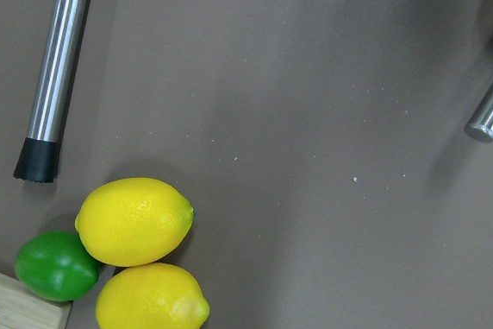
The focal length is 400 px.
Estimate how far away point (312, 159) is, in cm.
32.3
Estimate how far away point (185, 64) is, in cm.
34.2
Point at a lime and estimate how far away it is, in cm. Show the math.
Location: (55, 266)
Endpoints: (33, 238), (79, 296)
Size in the image = sqrt((79 - 33)^2 + (296 - 238)^2) = 74 px
True size: about 5.9 cm
Depth = focal length * true size / size in the image = 400 * 5.9 / 74 = 31.9 cm
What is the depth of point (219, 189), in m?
0.334
